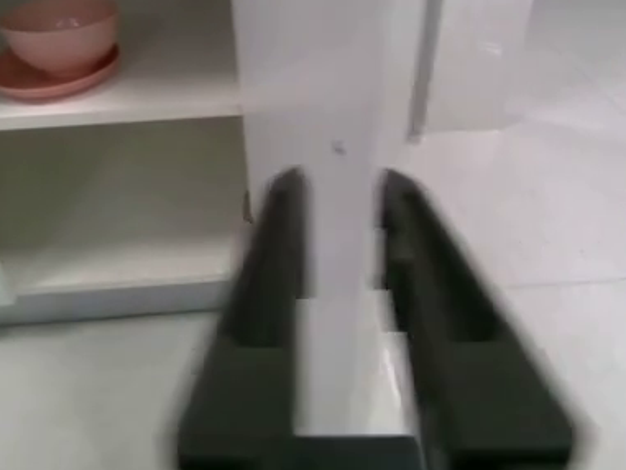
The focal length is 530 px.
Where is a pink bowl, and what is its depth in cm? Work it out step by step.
Position in the image: (63, 33)
Opposite edges: (4, 35), (115, 35)
Size in the image = 115 - 4 = 111 px
True size: about 12.0 cm
Depth = focal length * true size / size in the image = 530 * 12.0 / 111 = 57.3 cm
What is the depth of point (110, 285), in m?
0.77
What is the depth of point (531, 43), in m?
1.48
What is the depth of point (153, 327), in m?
0.84
